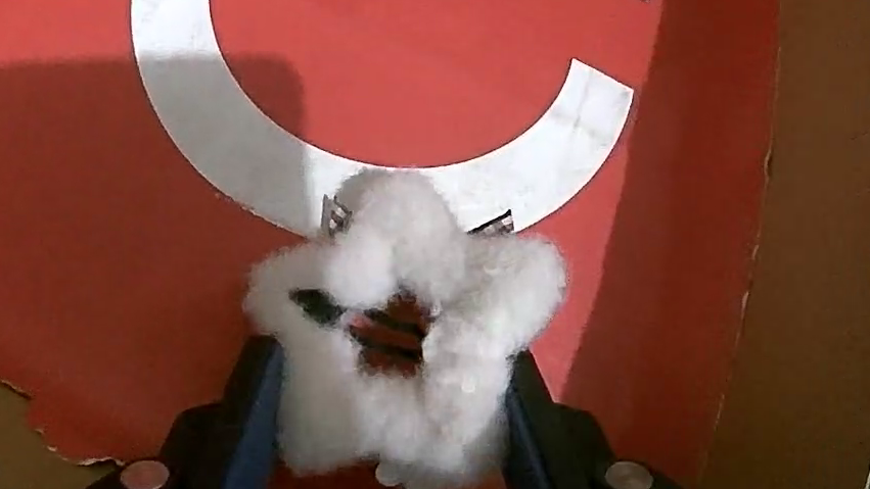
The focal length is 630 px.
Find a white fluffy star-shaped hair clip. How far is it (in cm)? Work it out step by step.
Location: (400, 321)
Endpoints: (339, 468), (440, 196)
Span in pixels = √((440 − 339)² + (468 − 196)²) = 290 px
Physical span ≈ 5.5 cm
Depth = focal length × physical span ÷ span in pixels = 630 × 5.5 ÷ 290 = 11.9 cm
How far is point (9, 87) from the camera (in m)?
0.131
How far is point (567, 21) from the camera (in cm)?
16.4
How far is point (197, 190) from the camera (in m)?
0.132
